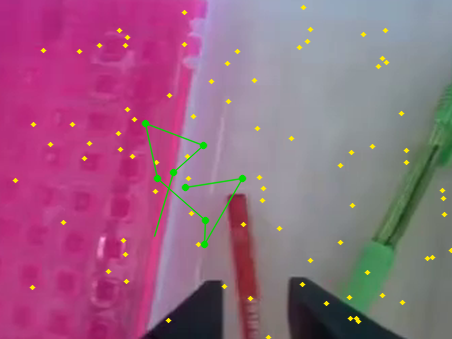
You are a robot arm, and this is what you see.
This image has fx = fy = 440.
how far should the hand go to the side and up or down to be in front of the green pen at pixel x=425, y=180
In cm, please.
right: 6.7; up: 1.5

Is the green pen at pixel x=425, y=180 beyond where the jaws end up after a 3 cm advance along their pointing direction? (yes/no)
yes

